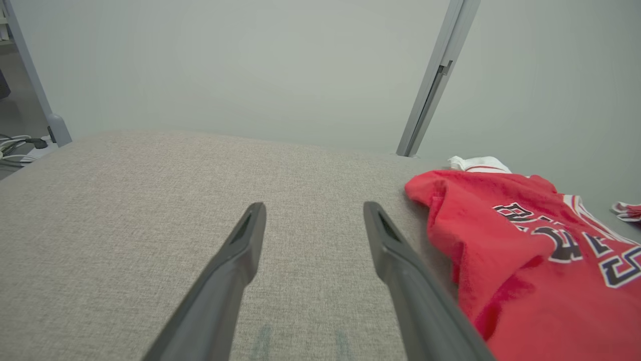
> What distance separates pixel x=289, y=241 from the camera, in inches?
8.4
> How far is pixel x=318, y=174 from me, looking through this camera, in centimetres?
31.7
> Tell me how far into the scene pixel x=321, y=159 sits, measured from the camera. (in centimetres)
36.2
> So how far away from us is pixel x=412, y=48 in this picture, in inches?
22.5
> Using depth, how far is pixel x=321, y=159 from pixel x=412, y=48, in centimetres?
40.4
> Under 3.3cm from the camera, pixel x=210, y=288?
no
